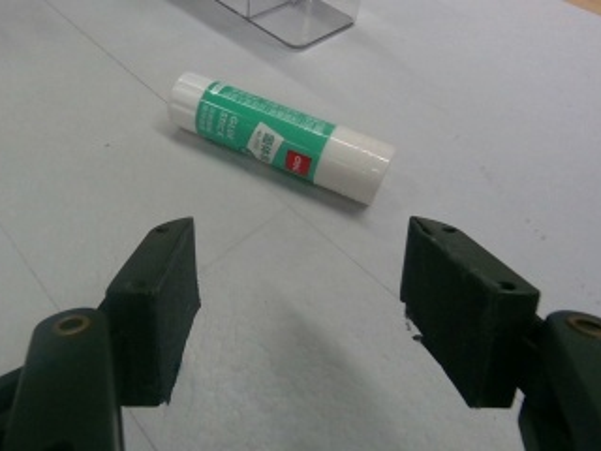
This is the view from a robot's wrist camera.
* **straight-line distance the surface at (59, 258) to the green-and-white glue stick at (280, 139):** 0.10 metres
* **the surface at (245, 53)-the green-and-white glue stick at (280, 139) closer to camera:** the green-and-white glue stick at (280, 139)
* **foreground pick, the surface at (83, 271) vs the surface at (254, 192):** the surface at (83, 271)
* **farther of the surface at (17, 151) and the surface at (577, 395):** the surface at (17, 151)
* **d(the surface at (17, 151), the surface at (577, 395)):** 0.20 metres
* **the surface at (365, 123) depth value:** 0.21 metres
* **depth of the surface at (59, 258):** 0.14 metres
